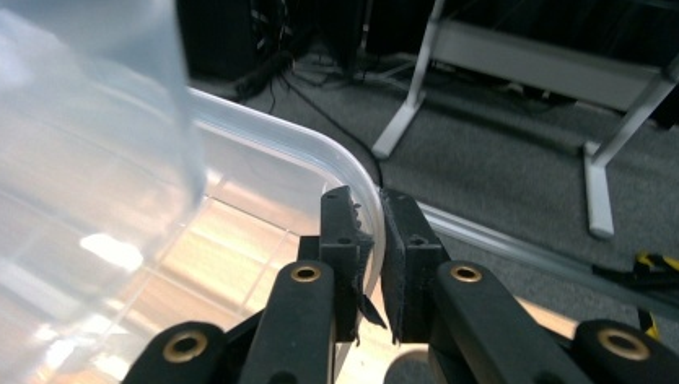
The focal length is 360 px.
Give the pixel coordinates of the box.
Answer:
(302, 147)

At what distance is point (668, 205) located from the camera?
129.9 centimetres

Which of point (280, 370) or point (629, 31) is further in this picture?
point (629, 31)

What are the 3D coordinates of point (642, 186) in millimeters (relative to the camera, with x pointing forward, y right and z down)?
(1361, 1163, -22)

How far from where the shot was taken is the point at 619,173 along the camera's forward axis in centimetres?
140.3

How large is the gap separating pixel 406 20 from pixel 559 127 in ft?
2.78

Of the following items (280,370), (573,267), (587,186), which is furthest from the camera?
(587,186)

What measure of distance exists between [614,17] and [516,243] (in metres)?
0.98

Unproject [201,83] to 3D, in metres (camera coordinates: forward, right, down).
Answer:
(1.497, -0.590, -0.461)

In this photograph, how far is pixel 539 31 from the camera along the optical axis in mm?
1424

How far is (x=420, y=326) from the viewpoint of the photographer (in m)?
0.09

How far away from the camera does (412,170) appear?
130.8 centimetres

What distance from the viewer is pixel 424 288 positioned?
83 millimetres

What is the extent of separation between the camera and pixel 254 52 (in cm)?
143.6

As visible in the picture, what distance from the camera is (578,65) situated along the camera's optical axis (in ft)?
3.92

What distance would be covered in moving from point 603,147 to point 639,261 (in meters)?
0.45

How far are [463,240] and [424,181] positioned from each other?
0.820ft
